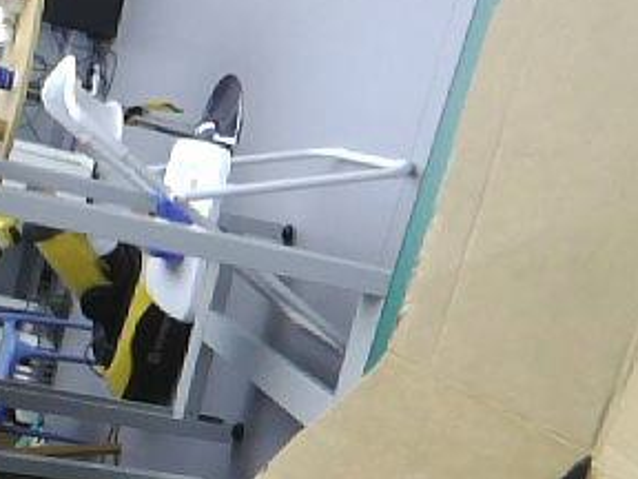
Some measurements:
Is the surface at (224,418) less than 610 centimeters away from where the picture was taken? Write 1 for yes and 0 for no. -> 1
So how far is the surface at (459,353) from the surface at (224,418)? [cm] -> 267.4
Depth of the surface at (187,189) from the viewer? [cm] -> 239.2
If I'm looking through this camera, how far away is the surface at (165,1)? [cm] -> 464.8
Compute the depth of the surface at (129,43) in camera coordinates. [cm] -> 509.9
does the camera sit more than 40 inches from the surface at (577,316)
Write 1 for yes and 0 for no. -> 0
